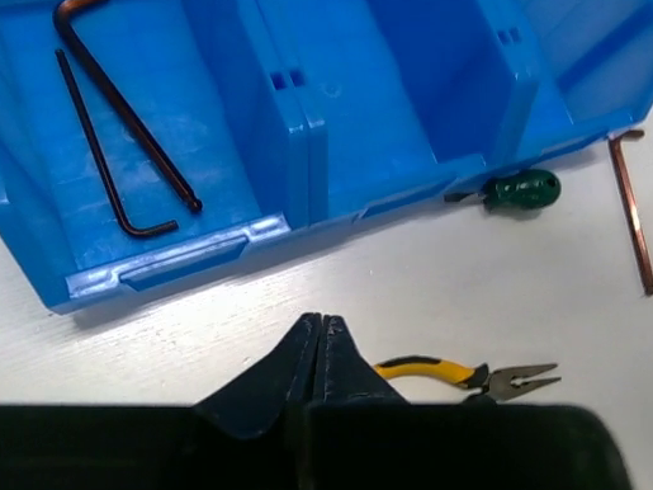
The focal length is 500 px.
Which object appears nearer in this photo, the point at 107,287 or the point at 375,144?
the point at 107,287

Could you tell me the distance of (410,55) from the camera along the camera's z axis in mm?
401

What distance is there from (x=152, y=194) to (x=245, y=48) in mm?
121

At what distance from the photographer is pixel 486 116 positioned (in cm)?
34.2

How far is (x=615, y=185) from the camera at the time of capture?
45.4 cm

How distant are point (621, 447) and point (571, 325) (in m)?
0.105

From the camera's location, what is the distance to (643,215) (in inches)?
17.87

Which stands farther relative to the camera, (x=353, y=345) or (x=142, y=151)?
(x=142, y=151)

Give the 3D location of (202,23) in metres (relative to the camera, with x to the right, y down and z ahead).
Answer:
(-0.086, -0.153, 0.352)

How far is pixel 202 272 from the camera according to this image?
13.36 inches

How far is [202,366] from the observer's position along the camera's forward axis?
0.323 m

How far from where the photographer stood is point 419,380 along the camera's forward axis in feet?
1.170

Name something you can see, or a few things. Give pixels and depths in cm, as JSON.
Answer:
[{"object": "loose hex key", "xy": [634, 215], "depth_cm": 44.6}, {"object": "blue tray", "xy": [160, 264], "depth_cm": 28.1}]

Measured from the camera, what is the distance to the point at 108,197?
334 millimetres

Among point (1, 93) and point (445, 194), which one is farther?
point (445, 194)

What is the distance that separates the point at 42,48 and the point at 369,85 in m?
0.238

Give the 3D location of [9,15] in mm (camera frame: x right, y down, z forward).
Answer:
(-216, -156, 350)

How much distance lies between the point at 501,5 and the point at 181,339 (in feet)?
0.978
